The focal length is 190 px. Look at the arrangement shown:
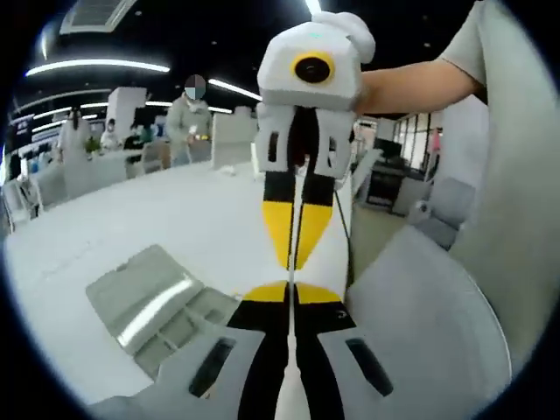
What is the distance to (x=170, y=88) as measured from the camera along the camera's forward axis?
10.593 feet

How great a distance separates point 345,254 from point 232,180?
28.36 inches

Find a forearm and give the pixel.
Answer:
(411,83)

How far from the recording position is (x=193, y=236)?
1.381ft

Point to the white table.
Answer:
(105, 236)

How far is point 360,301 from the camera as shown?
0.839 ft

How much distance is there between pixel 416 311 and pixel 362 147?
16.575 feet

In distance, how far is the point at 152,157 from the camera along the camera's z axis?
2.13 m

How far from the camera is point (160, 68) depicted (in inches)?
96.02

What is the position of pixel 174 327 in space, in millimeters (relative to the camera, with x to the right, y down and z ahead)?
(-140, 156, 160)

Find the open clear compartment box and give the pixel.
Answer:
(162, 310)

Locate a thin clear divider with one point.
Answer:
(291,285)

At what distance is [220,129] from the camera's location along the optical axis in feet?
3.51

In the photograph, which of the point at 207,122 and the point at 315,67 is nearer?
the point at 315,67

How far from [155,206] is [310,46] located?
0.69 m

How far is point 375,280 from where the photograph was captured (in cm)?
25.2

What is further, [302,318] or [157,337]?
[157,337]

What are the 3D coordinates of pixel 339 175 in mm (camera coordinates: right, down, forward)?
(37, -20, 128)

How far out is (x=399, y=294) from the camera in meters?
0.19

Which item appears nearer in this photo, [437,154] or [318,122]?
[318,122]

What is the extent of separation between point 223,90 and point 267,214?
542.4 cm
